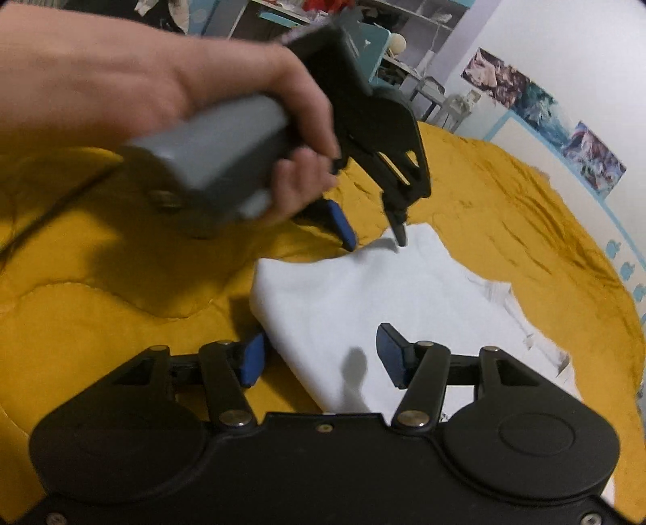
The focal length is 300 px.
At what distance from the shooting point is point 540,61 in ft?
4.053

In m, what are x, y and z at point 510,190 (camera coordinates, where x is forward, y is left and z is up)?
(1.151, -0.845, 0.323)

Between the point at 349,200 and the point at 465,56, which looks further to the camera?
the point at 465,56

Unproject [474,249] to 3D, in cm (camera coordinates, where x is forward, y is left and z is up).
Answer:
(43.7, -23.9, 2.0)

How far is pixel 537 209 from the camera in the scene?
44.77 inches

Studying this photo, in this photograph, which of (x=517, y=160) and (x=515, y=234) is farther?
(x=517, y=160)

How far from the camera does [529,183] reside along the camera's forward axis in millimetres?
1203

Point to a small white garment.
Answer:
(363, 298)

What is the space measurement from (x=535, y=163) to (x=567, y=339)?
148.0cm

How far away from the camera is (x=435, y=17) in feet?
4.829

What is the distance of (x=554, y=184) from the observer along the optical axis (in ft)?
4.519

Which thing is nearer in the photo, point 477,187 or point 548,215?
point 477,187

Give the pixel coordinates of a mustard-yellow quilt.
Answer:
[101, 323]

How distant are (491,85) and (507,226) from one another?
55.45 inches

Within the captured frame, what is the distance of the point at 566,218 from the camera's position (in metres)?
1.119

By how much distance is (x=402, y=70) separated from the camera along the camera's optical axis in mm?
1571

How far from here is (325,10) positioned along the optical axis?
1.774 metres

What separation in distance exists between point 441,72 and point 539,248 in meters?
1.465

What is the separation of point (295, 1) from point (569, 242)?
258.3cm
